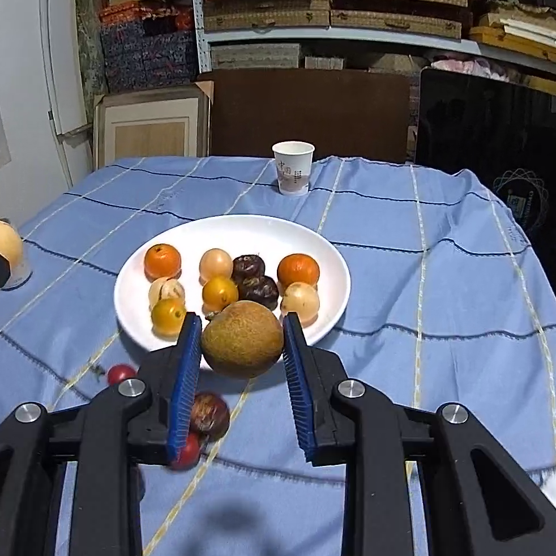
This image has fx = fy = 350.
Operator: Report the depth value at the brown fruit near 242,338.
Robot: 11.0 centimeters
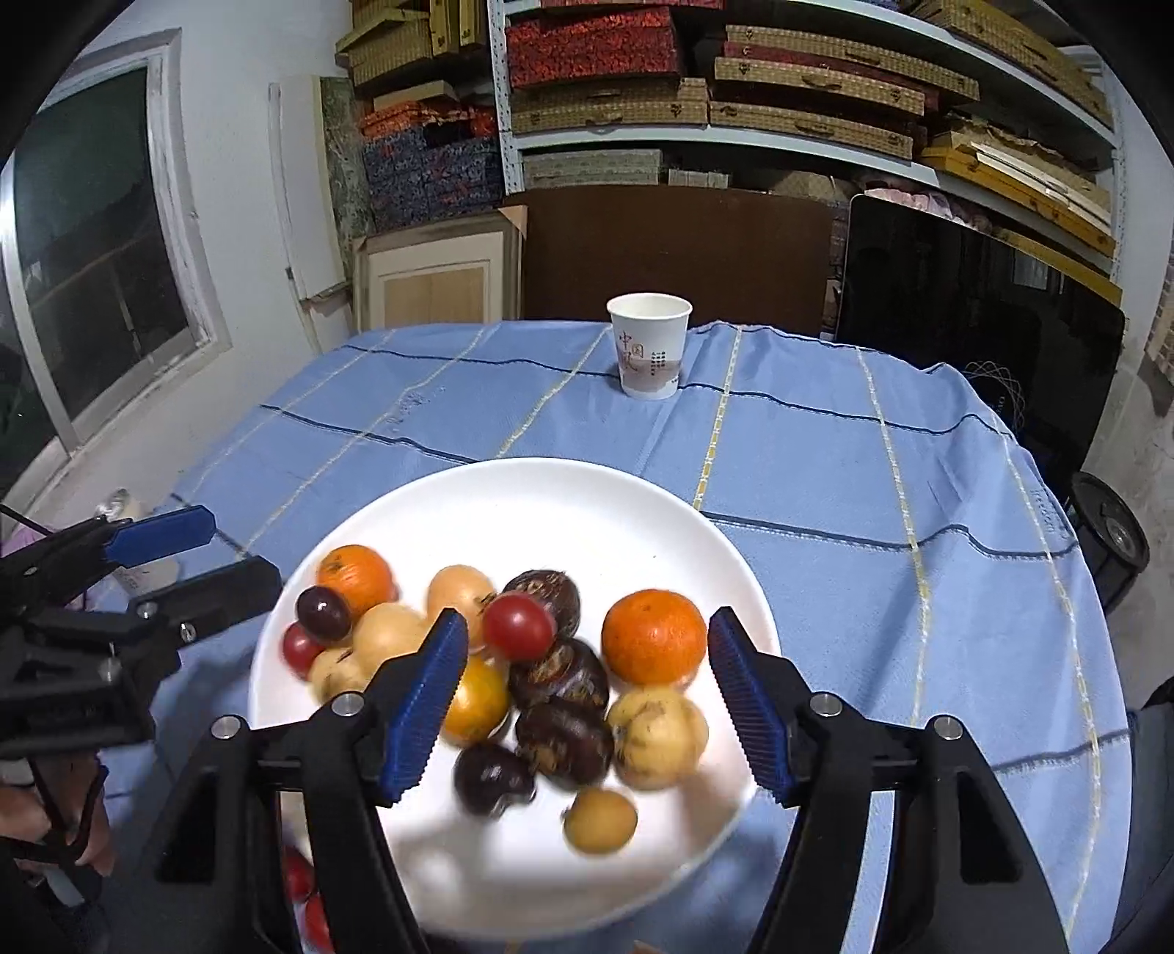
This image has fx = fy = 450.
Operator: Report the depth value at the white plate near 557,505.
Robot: 27.5 centimeters
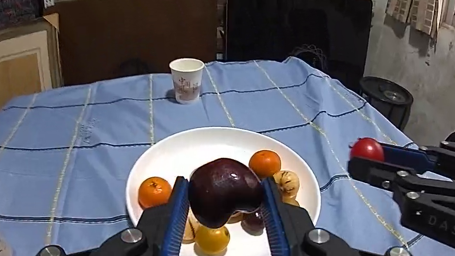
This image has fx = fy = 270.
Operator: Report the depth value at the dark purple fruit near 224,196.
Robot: 10.8 centimeters
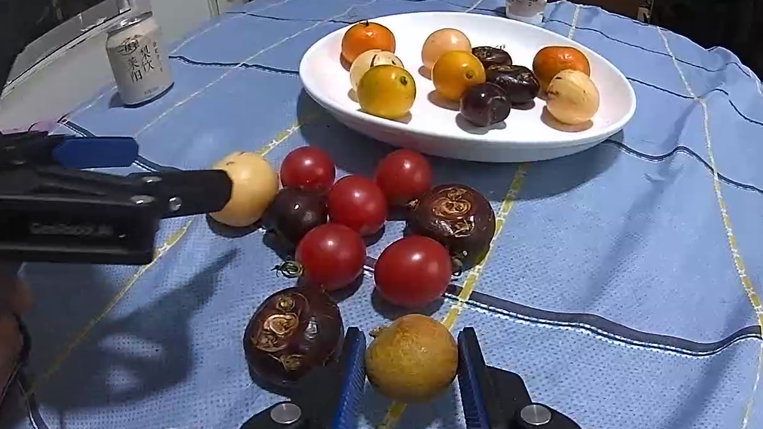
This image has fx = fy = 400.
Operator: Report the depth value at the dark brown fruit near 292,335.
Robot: 13.4 centimeters
